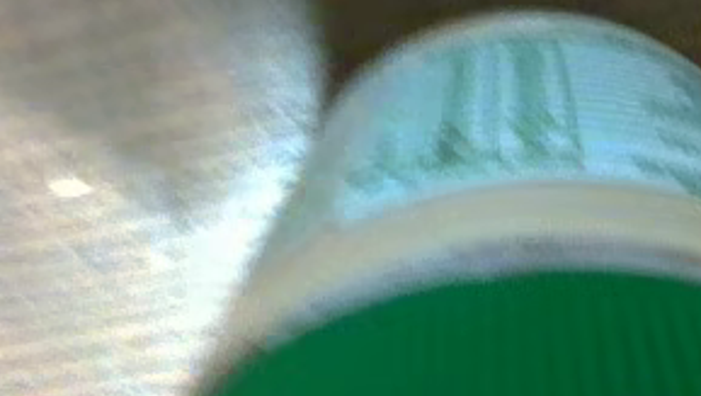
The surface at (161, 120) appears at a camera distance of 5 in.
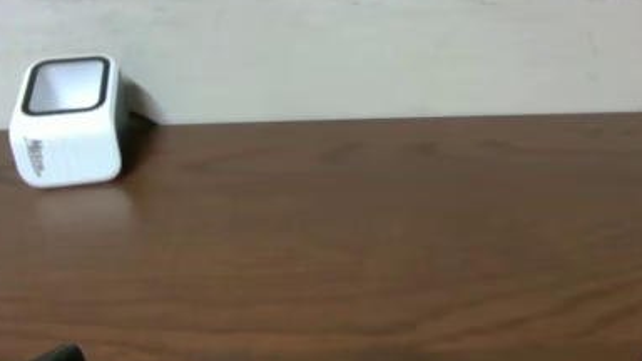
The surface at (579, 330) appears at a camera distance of 12 in.
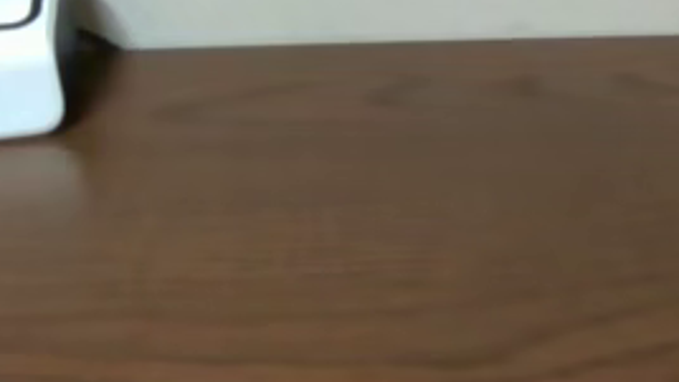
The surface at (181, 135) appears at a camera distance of 20 in.
